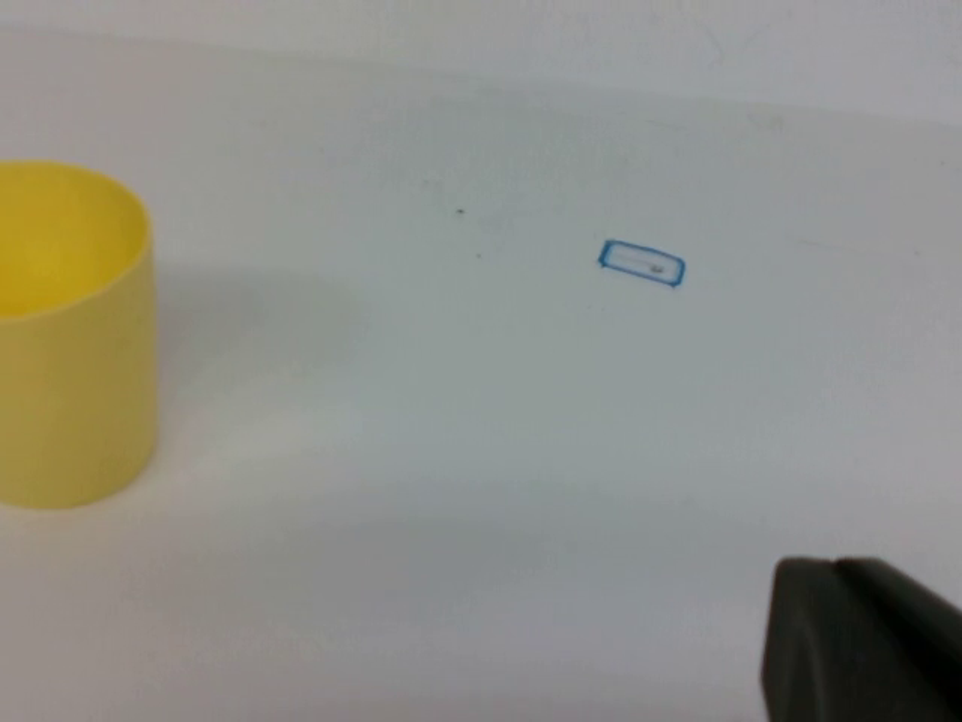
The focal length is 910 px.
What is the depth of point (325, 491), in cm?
30.6
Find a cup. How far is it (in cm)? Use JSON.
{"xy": [66, 339], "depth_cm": 23.8}
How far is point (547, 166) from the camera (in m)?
0.475
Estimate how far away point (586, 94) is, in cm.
53.8
